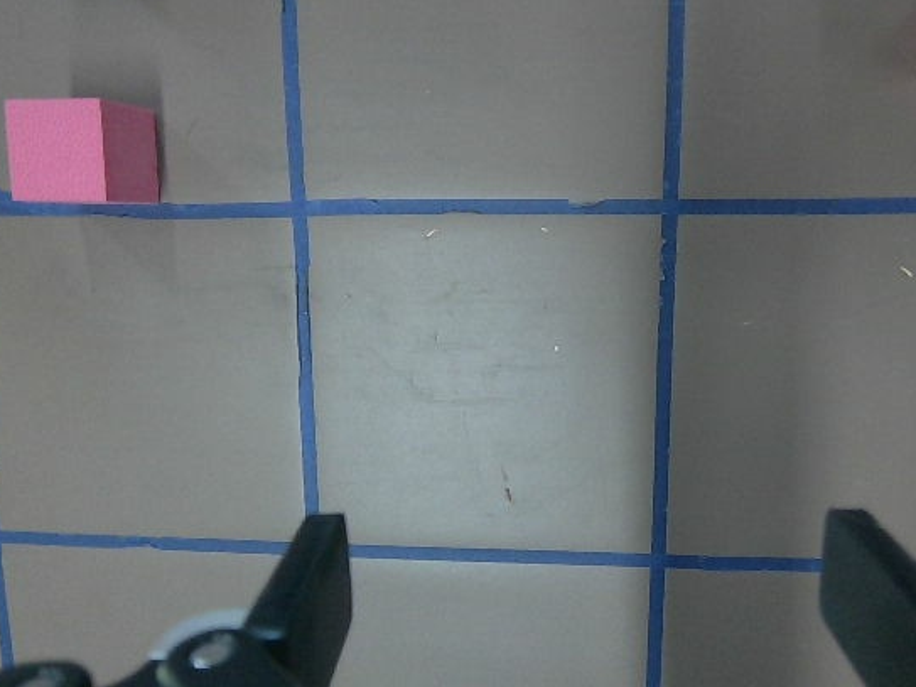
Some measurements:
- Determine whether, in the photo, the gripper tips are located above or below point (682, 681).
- In the photo, the gripper tips are above point (682, 681).
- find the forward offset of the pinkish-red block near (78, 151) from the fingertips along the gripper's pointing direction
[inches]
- 12.6 inches more.
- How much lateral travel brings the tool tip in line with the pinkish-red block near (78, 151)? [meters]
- 0.283 meters left.
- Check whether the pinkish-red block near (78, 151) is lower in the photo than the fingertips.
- No.
